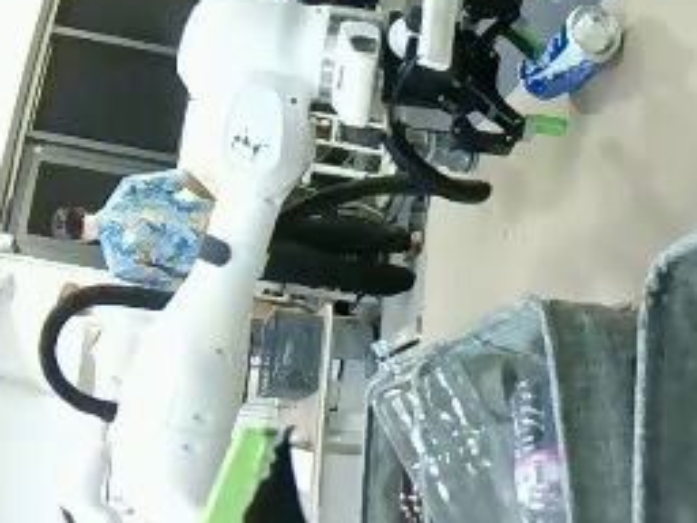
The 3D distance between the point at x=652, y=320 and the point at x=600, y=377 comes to 0.091 metres.
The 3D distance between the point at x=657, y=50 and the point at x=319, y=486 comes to 1.933 metres.
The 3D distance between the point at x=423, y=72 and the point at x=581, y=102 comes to 0.184 metres.
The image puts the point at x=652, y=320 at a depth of 0.519 metres.
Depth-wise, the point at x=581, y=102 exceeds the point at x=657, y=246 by 0.175 metres.
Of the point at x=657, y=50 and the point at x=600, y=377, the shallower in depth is the point at x=600, y=377.
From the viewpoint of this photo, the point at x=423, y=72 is 0.769 metres away.
